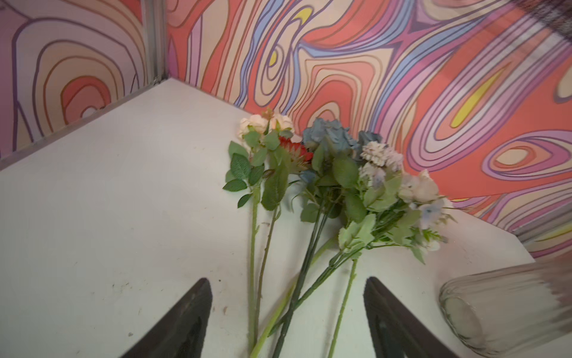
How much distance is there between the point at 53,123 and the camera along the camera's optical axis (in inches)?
13.38

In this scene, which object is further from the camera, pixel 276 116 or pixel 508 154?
pixel 508 154

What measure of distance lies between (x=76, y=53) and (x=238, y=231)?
15.44 inches

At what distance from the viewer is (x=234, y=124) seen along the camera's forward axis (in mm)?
472

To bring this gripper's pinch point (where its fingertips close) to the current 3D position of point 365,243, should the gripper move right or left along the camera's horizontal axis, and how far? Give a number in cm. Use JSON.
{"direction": "right", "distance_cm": 11.0}

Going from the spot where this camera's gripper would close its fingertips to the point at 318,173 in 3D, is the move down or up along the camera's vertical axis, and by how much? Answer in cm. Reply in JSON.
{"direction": "up", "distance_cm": 5.5}

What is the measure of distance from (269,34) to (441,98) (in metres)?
0.435

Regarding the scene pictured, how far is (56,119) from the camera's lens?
34.3 centimetres

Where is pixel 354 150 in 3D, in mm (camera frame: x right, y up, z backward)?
(117, 42, -352)

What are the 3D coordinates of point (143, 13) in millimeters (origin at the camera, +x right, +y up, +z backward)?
(-312, 329, -431)

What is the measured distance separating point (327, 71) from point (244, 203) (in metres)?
0.360

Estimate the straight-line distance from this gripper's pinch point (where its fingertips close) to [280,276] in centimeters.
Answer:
20.1

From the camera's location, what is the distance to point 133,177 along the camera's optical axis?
294 millimetres

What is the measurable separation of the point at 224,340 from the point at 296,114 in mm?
479

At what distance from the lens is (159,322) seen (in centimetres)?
6.9

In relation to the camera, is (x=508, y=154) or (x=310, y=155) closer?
(x=310, y=155)

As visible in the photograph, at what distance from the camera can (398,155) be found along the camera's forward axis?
1.086 ft

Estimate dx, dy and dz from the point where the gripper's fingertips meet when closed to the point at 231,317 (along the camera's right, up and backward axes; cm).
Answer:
(-6.4, -9.9, -13.3)

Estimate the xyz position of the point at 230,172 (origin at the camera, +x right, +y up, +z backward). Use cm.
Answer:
(-10.6, 0.7, -36.5)

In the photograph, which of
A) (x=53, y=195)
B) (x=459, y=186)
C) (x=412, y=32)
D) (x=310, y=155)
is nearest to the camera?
(x=53, y=195)

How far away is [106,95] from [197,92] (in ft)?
0.579

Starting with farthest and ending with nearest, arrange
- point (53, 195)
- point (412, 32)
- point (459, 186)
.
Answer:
point (459, 186), point (412, 32), point (53, 195)

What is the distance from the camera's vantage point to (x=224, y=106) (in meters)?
0.507

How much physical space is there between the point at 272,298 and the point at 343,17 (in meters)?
0.508

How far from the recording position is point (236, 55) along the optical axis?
48.9 centimetres

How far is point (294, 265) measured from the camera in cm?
29.8

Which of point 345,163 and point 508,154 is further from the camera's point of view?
point 508,154
